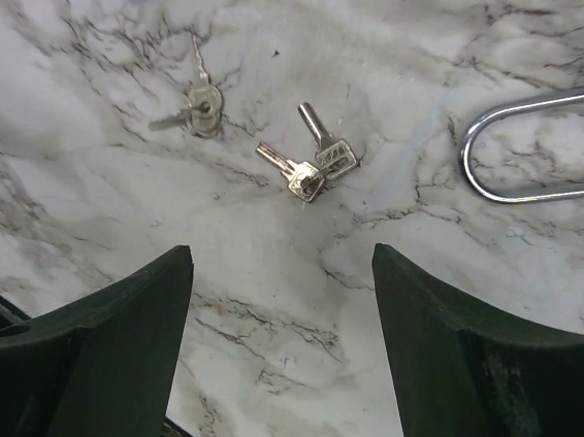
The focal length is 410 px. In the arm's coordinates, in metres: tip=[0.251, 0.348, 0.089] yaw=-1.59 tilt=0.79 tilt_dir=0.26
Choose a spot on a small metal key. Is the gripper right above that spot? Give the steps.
Small metal key: pixel (306, 181)
Going straight down, the gripper lands at: (321, 224)
Gap right in the picture ≈ -0.007 m
Gap up in the picture ≈ 0.023 m
Picture right, in the arm's axes = (cos(yaw), sin(yaw)) = (cos(-1.59), sin(-1.59)) = (-0.019, -1.000)
Picture up, in the arm's axes = (-sin(yaw), cos(yaw)) = (1.000, -0.019)
Move = gap right * picture right + gap up * picture up = -0.007 * (-0.019, -1.000) + 0.023 * (1.000, -0.019) = (0.023, 0.007) m
Target = tip + move = (0.251, 0.348) + (0.023, 0.007) = (0.274, 0.355) m
Length of the move = sqrt(0.023^2 + 0.007^2) = 0.024 m
Lined up (within 0.02 m)? 0.024 >= 0.02, so no
